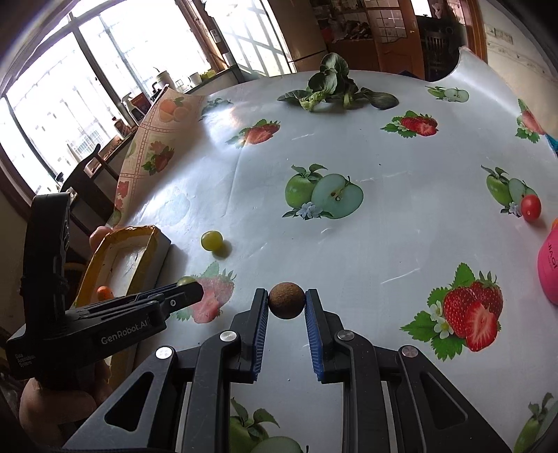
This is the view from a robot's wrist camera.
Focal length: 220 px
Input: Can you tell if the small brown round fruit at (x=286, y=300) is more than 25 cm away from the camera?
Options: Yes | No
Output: No
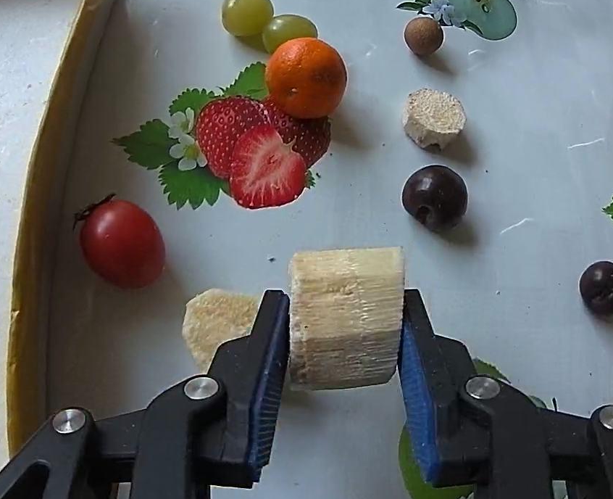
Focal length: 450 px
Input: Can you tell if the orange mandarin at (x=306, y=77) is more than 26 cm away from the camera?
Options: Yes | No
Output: No
